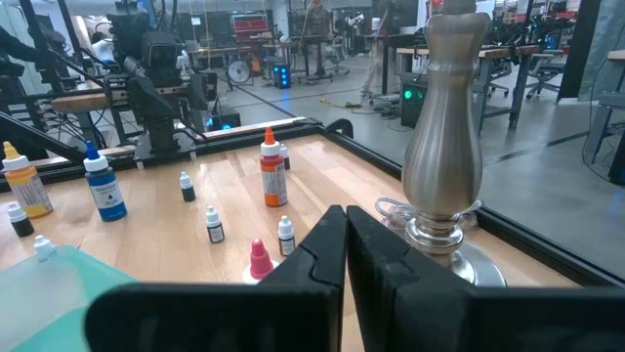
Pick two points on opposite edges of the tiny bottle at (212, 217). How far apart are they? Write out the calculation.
True span ≈ 4.8 cm
Opposite edges: (209, 205), (218, 241)
Span in the image = √((218 - 209)² + (241 - 205)²) = 37 px
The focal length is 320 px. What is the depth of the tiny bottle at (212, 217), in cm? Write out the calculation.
Depth = focal length · true span / span in the image = 320 · 4.8 / 37 = 41.5 cm
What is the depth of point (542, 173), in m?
2.348
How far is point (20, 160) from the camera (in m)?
0.461
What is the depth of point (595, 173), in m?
2.304
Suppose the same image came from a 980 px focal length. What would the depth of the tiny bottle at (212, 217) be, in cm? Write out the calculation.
Depth = focal length · true span / span in the image = 980 · 4.8 / 37 = 127.1 cm
